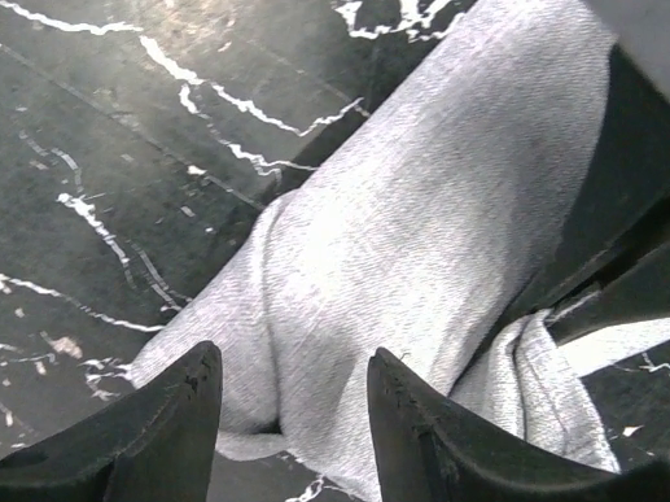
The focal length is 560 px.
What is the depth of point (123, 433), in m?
0.085
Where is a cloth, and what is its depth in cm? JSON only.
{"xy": [389, 257], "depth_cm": 16.6}
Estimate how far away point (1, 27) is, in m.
0.148
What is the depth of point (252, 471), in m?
0.203
